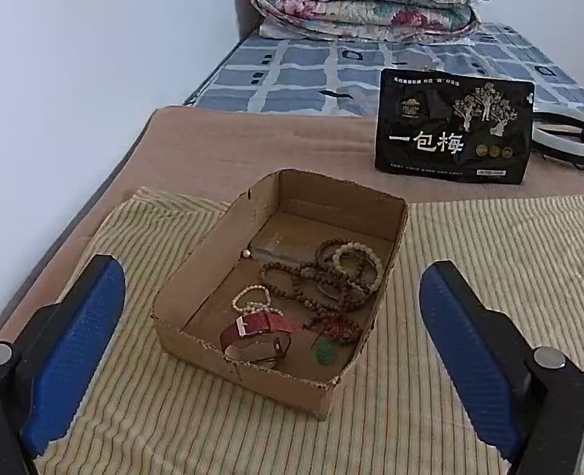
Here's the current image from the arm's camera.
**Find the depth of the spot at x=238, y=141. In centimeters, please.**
72.3 cm

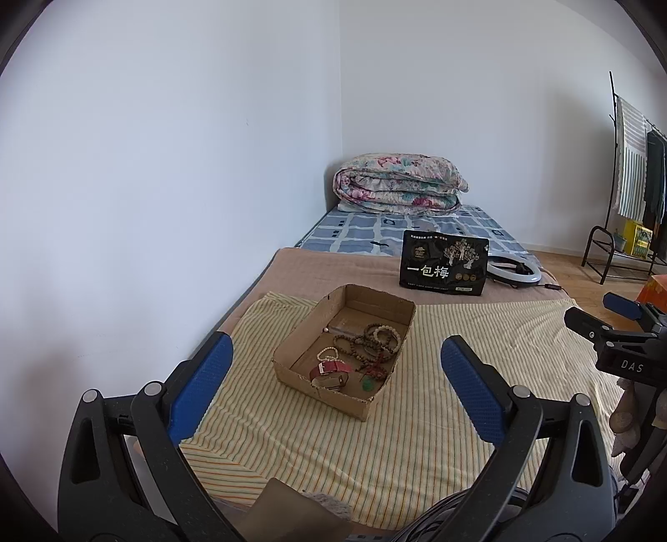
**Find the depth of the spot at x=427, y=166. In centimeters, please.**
121.9 cm

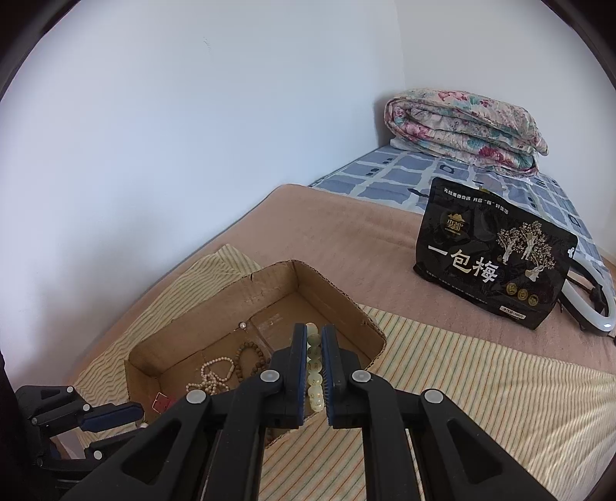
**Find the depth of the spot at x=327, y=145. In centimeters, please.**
69.7 cm

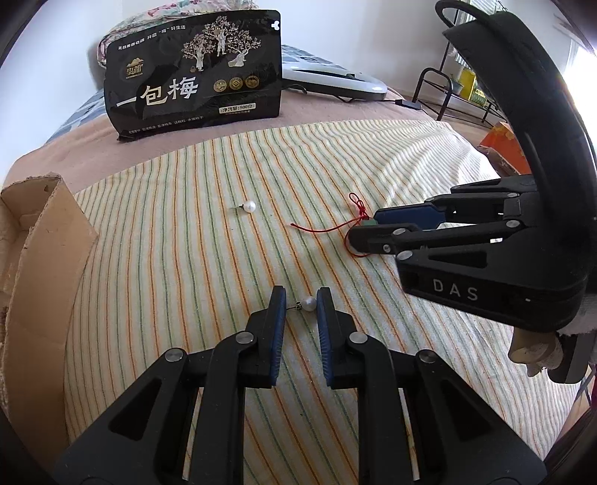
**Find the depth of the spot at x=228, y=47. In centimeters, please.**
19.8 cm

